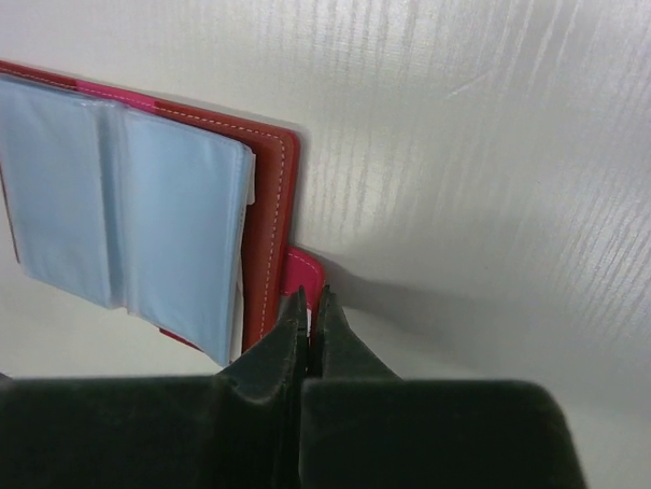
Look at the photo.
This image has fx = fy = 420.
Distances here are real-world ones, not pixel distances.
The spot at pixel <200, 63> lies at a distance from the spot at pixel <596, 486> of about 20.1 cm.
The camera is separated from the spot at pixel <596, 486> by 14.2 cm.
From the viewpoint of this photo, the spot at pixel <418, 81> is 12.1 cm away.
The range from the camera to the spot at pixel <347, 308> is 15.8 cm.
